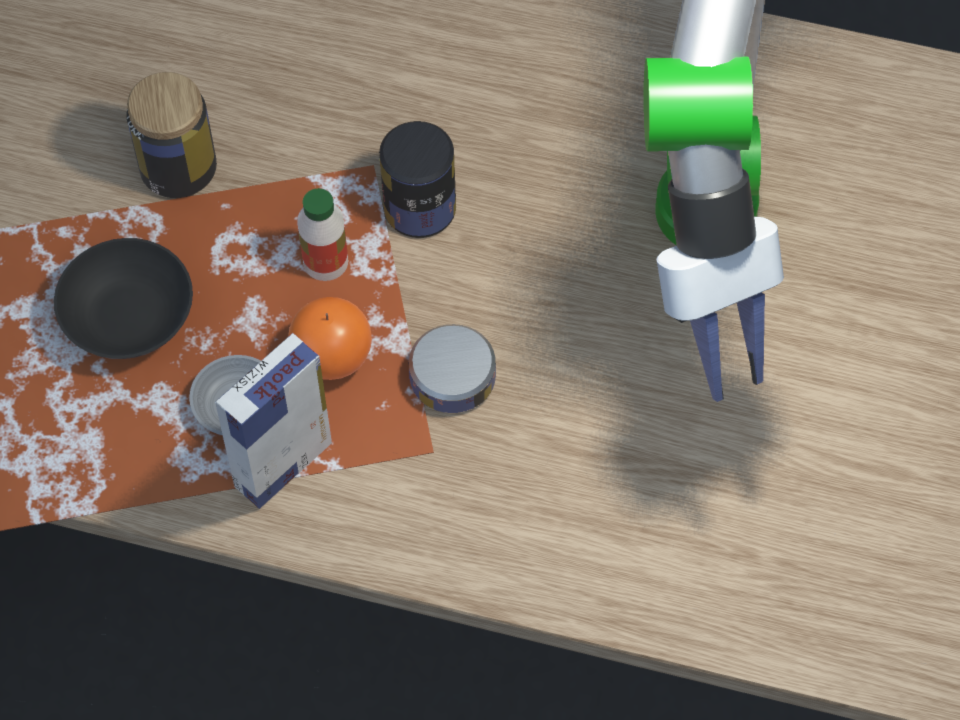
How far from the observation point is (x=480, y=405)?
2422 millimetres

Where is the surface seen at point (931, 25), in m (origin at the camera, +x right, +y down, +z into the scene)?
(0.692, -0.513, 3.783)

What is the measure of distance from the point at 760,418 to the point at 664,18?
0.488 m

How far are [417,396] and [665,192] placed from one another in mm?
332

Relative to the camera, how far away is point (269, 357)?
7.366 feet

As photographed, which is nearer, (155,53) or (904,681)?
(904,681)

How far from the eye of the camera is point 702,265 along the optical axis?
6.965 ft

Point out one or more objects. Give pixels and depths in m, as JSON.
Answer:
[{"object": "jar", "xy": [171, 135], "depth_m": 2.439}, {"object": "can", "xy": [418, 179], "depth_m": 2.419}]

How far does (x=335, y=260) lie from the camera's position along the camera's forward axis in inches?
96.93

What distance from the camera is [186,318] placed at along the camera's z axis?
242.9 centimetres

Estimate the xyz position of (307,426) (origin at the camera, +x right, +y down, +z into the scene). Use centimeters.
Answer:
(-16.3, 6.3, 232.9)

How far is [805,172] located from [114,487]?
0.775m

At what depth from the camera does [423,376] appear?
2.397 meters

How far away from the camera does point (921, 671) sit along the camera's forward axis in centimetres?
228.4

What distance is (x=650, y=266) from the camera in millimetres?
2495

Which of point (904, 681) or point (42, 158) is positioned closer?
point (904, 681)

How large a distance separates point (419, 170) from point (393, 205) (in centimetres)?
6.5
